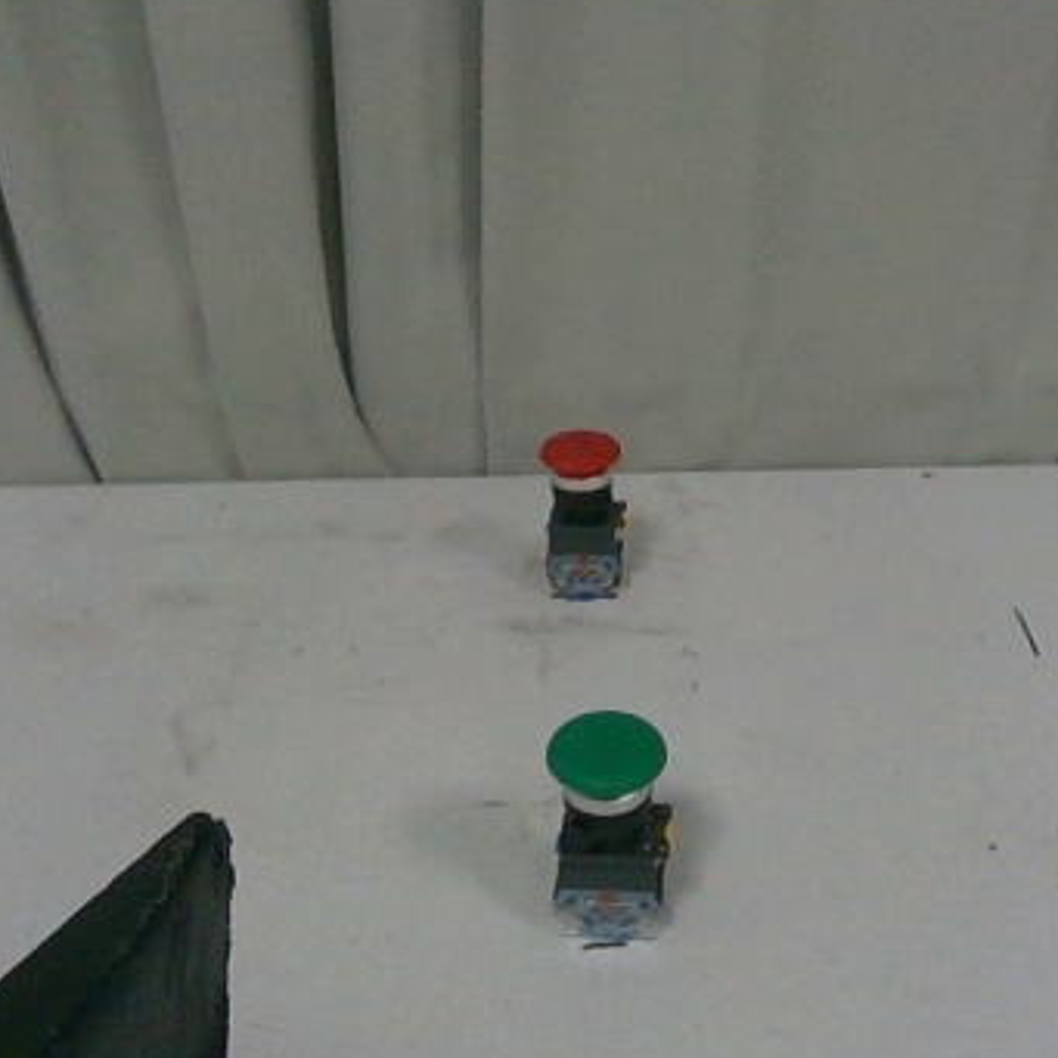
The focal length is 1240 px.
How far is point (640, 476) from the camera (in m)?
0.71
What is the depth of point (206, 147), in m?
0.59
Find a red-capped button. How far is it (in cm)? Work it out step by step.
Position in the image: (578, 451)
Edges: (541, 454), (618, 454)
Size in pixels = 618 - 541 = 77 px
True size: about 3.6 cm
Distance from the camera = focal length * true size / size in pixels = 1240 * 3.6 / 77 = 58.0 cm
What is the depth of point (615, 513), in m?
0.59
